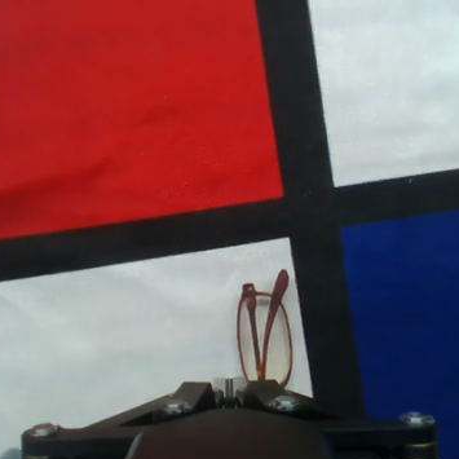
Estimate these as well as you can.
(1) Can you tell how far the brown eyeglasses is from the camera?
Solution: Approx. 296 mm
